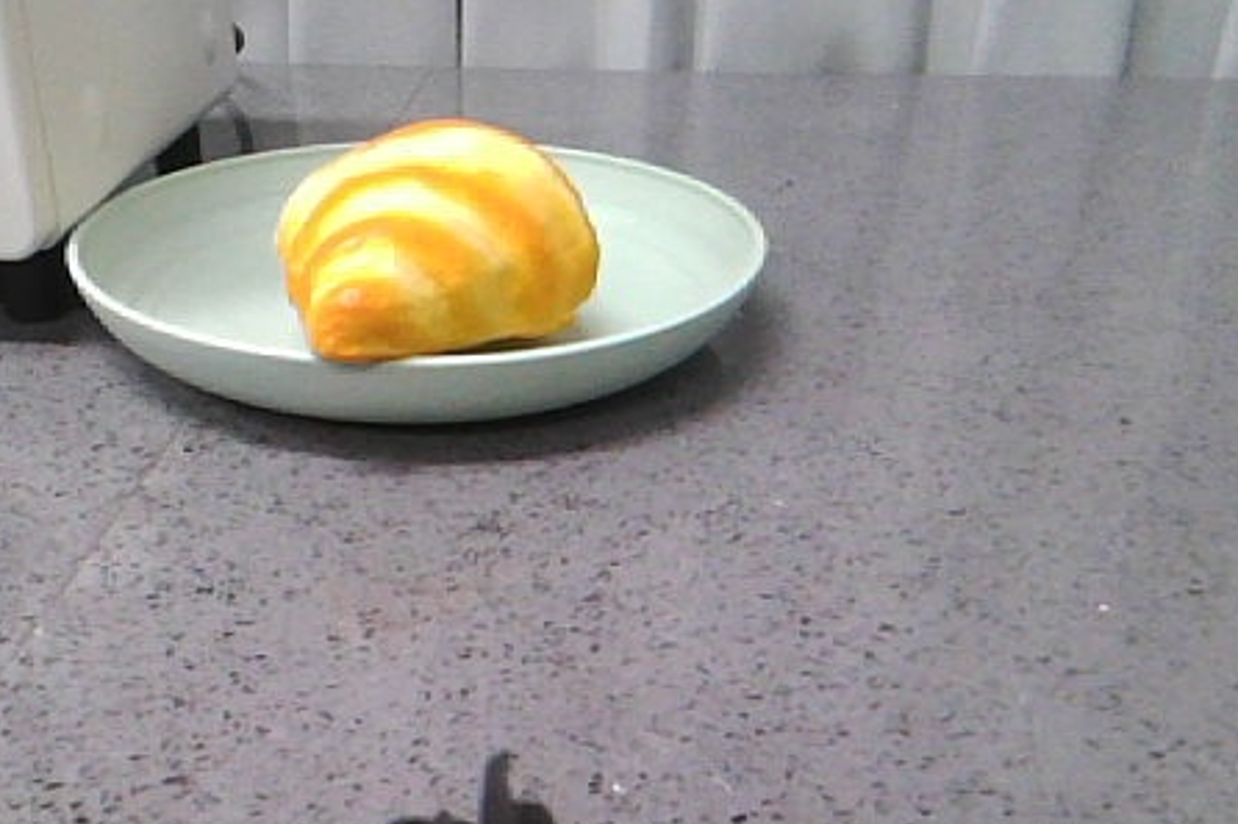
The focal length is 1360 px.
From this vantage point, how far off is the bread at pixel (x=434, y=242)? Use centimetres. Its depth is about 31.1 centimetres.
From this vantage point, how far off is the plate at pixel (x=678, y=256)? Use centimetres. Its depth is about 41.5 centimetres.
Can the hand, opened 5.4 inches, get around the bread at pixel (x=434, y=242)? Yes
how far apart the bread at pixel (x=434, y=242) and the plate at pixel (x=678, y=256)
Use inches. Just about 5.1 inches.
